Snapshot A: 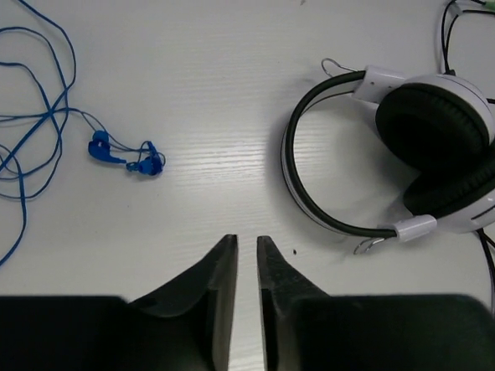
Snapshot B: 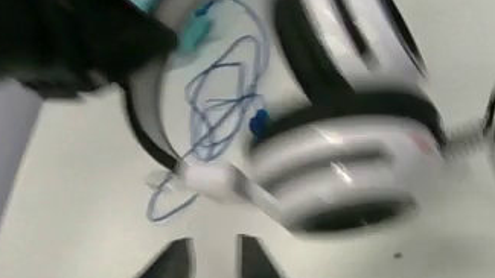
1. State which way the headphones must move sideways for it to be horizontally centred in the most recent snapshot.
left
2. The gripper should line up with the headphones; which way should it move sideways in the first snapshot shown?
right
